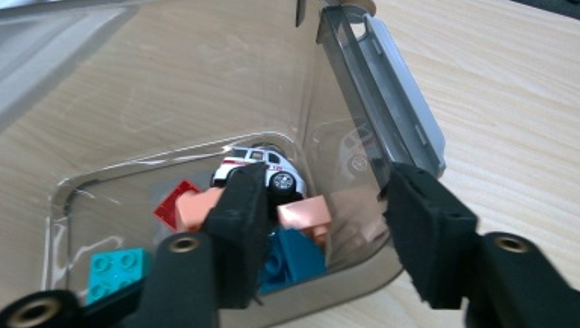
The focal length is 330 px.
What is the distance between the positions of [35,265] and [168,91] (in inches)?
6.11

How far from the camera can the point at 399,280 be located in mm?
230

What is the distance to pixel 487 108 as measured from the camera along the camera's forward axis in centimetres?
29.4

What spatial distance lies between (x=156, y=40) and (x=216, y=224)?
153 millimetres

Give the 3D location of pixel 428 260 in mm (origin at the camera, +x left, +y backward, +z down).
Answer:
(-32, -73, 22)

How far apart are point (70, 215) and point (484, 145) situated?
338mm

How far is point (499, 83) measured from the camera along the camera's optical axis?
1.003 feet

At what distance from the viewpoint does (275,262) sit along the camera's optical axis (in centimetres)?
20.2

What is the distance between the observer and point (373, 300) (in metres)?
0.224

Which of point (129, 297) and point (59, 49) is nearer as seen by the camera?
point (129, 297)

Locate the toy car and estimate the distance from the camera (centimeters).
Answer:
(281,170), 21.9 centimeters

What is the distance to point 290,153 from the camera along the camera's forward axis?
271 millimetres

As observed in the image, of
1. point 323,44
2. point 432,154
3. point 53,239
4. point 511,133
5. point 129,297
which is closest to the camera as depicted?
point 129,297

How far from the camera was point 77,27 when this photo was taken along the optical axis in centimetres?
17.0

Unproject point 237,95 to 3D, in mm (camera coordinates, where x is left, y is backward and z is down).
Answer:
(38, -244, -50)

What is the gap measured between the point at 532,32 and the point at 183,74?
0.355m

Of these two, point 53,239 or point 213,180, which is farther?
point 53,239

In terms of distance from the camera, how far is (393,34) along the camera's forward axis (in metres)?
0.333
